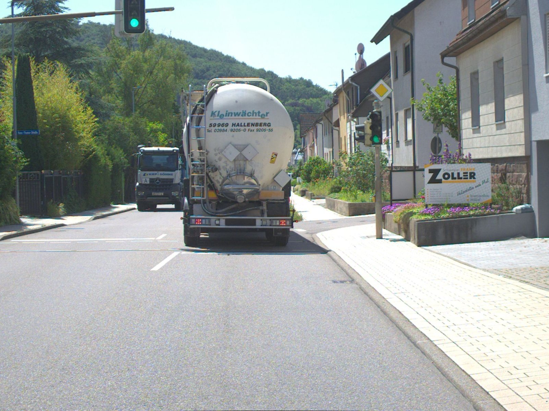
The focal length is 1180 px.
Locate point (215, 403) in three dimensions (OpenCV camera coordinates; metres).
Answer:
(-0.40, 1.36, 8.14)

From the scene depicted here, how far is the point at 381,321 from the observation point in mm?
12998

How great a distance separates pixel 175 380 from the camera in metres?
9.03

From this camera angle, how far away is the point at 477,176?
26.8m

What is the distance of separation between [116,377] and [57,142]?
4442cm

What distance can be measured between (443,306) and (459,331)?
2.23m

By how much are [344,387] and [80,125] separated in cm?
4689

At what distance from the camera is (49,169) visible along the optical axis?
167ft

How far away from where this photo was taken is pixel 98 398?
8.36m

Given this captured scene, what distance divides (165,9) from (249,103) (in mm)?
4257

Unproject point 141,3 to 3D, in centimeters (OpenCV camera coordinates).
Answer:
(-320, -484, 2827)

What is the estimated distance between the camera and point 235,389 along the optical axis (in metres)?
8.74

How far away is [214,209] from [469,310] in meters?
13.3

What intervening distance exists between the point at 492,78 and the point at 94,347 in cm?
2213

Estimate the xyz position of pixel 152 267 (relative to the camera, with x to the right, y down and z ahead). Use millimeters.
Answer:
(-2167, 1099, 20827)

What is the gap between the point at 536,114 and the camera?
26191mm

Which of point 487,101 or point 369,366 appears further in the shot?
point 487,101

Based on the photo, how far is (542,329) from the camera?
11.0 meters

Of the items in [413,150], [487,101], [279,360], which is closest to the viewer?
[279,360]

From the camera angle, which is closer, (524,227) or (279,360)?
(279,360)

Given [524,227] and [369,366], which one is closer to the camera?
[369,366]

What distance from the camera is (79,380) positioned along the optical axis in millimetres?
9011

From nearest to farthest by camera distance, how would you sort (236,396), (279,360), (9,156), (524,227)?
(236,396), (279,360), (524,227), (9,156)
